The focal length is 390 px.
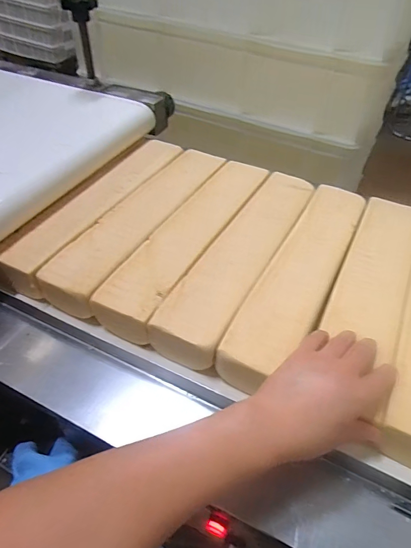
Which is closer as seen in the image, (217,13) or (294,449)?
(294,449)

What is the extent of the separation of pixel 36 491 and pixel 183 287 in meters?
0.26

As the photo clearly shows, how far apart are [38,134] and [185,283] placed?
0.99 meters

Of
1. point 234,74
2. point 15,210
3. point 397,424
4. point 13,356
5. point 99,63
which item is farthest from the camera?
point 99,63

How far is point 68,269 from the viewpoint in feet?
1.52

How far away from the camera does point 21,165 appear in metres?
1.22

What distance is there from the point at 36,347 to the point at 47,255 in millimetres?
113

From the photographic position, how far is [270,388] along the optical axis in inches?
12.43

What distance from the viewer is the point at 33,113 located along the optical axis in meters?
1.17

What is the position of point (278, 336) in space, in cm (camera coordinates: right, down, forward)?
(7.5, 6.5, 40.2)

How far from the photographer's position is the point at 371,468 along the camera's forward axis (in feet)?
1.17

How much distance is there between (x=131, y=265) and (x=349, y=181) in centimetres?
57.9

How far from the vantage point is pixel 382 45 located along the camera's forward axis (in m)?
0.59

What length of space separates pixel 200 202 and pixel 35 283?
9.78 inches

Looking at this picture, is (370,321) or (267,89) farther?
(267,89)

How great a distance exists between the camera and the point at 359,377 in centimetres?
32.2

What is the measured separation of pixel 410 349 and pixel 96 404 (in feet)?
1.07

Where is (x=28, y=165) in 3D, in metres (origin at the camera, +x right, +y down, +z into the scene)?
(-0.569, -0.349, 1.253)

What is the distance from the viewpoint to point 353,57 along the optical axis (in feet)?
2.04

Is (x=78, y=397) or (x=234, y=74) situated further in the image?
(x=234, y=74)

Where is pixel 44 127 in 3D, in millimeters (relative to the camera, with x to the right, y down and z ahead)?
(-497, -452, 1202)

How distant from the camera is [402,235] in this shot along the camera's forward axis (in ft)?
1.72

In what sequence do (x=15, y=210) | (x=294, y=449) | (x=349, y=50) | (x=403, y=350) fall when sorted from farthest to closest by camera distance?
(x=349, y=50) > (x=15, y=210) > (x=403, y=350) > (x=294, y=449)
